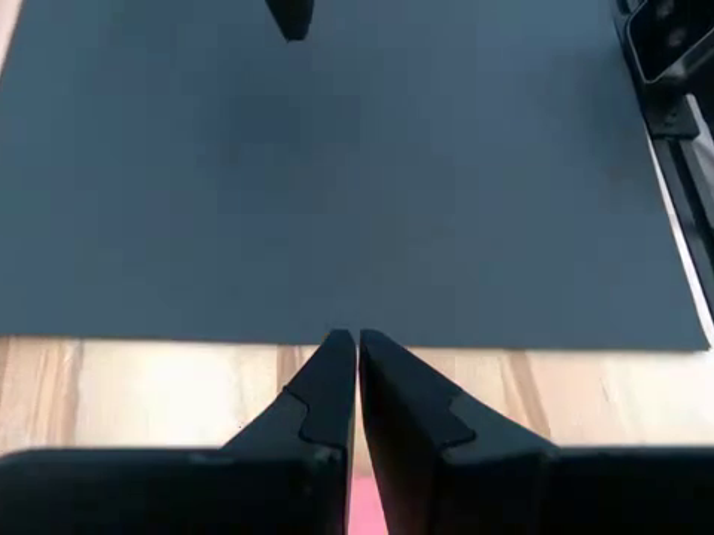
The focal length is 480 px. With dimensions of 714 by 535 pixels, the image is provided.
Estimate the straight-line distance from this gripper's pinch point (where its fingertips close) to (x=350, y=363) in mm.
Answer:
25

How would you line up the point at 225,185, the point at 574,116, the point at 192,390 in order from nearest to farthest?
the point at 192,390
the point at 225,185
the point at 574,116

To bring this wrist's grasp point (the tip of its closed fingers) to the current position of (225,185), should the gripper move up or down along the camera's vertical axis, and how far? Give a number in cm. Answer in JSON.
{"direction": "up", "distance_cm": 5.9}

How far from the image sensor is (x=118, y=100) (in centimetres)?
23.1

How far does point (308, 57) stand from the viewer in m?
0.26

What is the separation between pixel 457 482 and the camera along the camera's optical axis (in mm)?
54

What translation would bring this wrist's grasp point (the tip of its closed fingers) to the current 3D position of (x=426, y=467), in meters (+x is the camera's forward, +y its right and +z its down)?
(-0.047, 0.008, 0.006)

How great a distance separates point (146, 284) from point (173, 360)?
0.116 feet

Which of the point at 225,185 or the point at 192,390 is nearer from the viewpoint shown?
the point at 192,390

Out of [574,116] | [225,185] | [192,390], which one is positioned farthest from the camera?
[574,116]

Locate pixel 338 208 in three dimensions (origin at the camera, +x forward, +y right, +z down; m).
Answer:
(0.225, -0.009, -0.027)

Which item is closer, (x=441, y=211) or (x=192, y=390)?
(x=192, y=390)

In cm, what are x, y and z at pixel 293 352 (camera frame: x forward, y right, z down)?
(19.6, -2.6, 3.5)

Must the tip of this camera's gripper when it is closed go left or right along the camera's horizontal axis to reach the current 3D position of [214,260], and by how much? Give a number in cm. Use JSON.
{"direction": "left", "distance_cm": 6.3}

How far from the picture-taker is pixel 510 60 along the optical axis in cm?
27.8

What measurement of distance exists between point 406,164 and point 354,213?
0.04m

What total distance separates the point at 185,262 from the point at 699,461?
7.68 inches

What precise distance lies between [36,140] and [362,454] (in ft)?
0.68

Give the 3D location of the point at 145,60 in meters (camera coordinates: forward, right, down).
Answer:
(0.243, -0.111, -0.109)

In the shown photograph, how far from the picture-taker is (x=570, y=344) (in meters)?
0.22

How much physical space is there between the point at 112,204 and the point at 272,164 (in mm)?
76

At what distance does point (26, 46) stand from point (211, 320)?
181 mm

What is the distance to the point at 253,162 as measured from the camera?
22.8cm

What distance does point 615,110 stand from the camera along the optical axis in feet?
0.90

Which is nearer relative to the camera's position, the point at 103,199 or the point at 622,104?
the point at 103,199

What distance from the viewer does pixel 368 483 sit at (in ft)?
0.59

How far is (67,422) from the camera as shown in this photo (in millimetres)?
173
